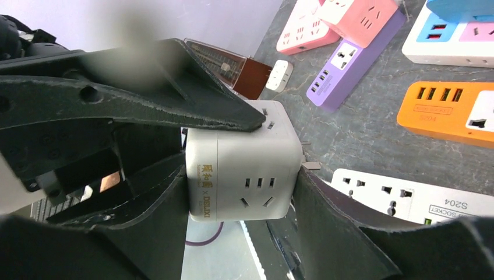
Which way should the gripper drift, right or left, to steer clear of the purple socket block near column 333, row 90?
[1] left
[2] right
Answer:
1
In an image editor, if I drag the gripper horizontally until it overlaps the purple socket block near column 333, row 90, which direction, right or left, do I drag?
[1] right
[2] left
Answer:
1
